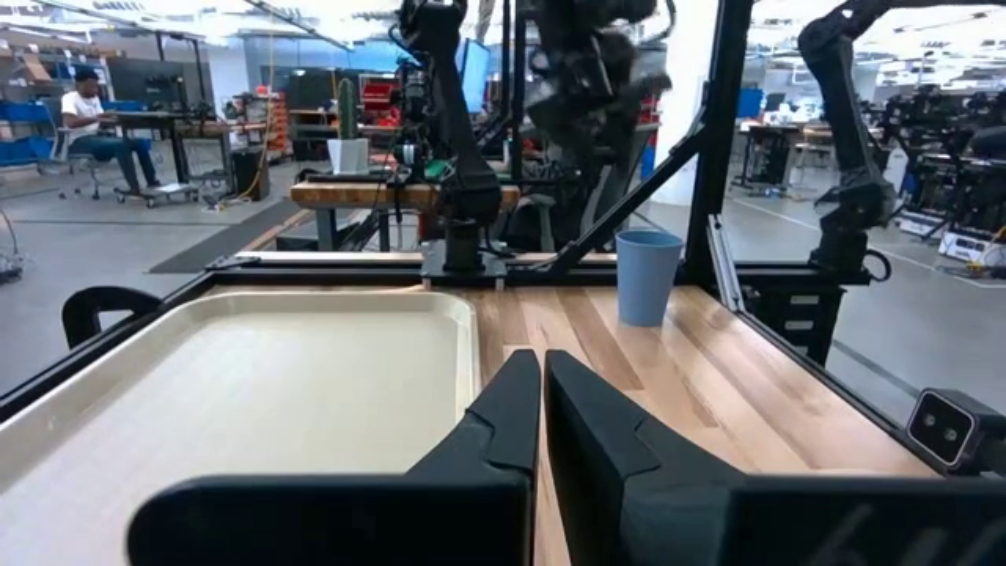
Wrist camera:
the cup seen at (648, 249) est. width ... 6.8 cm
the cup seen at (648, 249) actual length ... 12.2 cm
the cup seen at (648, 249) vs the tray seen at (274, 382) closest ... the tray
